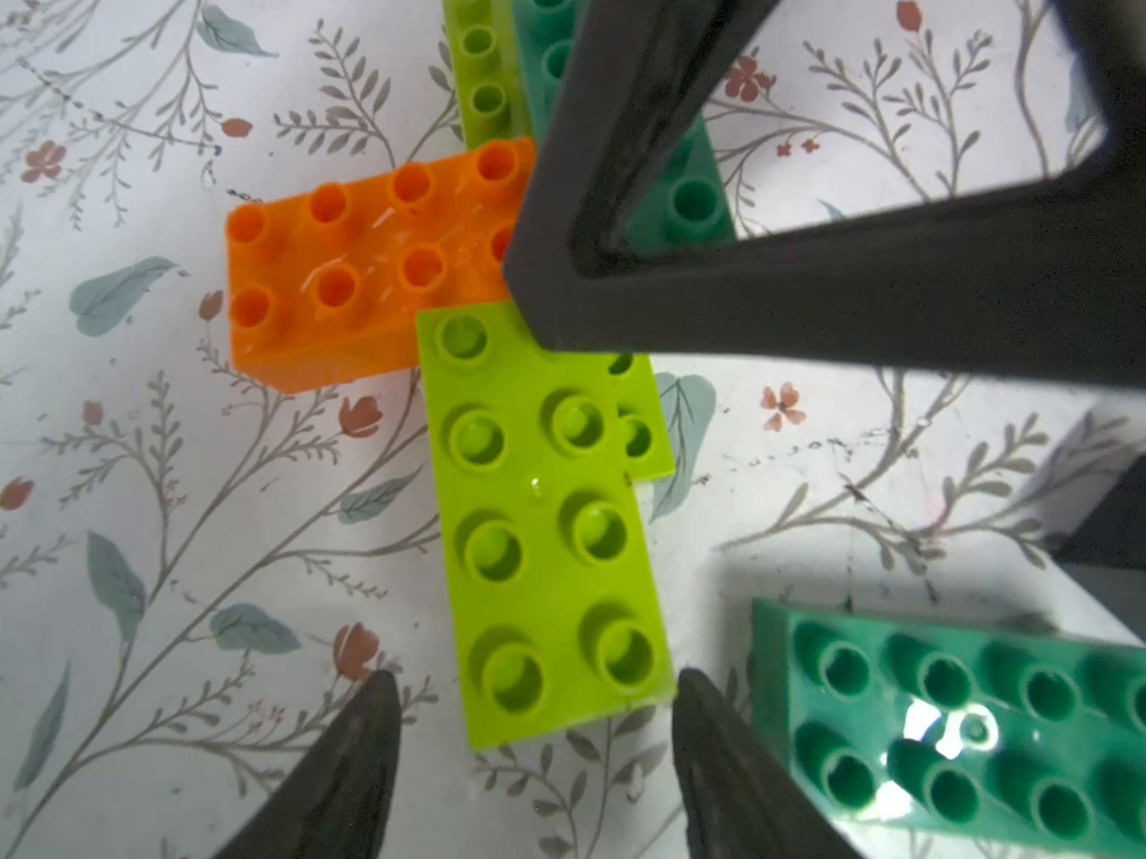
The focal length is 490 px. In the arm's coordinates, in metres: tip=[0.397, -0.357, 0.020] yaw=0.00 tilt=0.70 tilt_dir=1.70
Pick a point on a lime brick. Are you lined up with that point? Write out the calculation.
Lime brick: at (543, 529)
Spot straight below the gripper: (549, 677)
Gap right in the picture: about 0.003 m
Gap up in the picture: about 0.029 m
Picture right, in the arm's axes = (cos(yaw), sin(yaw)) = (cos(0.00), sin(0.00)) = (1.000, 0.000)
Picture up, in the arm's axes = (-sin(yaw), cos(yaw)) = (0.000, 1.000)
Move = gap right * picture right + gap up * picture up = 0.003 * (1.000, 0.000) + 0.029 * (0.000, 1.000) = (0.003, 0.029) m
Goal = tip + move = (0.397, -0.357) + (0.003, 0.029) = (0.400, -0.328) m
Length of the move = sqrt(0.003^2 + 0.029^2) = 0.029 m
Lined up (within 0.02 m)? 0.029 >= 0.02, so no
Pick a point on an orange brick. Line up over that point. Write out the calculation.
Orange brick: at (361, 264)
Spot straight below the gripper: (549, 677)
Gap right in the picture: about -0.033 m
Gap up in the picture: about 0.076 m
Picture right, in the arm's axes = (cos(yaw), sin(yaw)) = (cos(0.00), sin(0.00)) = (1.000, 0.000)
Picture up, in the arm's axes = (-sin(yaw), cos(yaw)) = (0.000, 1.000)
Move = gap right * picture right + gap up * picture up = -0.033 * (1.000, 0.000) + 0.076 * (0.000, 1.000) = (-0.033, 0.076) m
Goal = tip + move = (0.397, -0.357) + (-0.033, 0.076) = (0.364, -0.281) m
Length of the move = sqrt((-0.033)^2 + 0.076^2) = 0.083 m
Lined up to begin with (within 0.02 m)? 0.083 >= 0.02, so no
